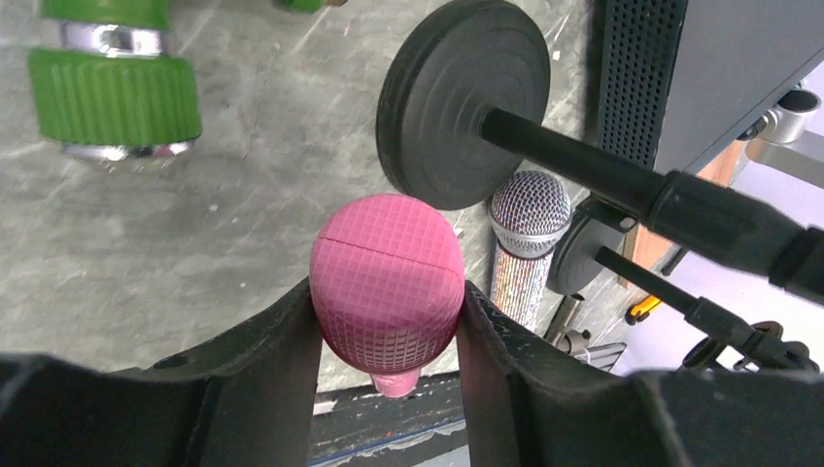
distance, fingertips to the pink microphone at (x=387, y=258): 4.8 centimetres
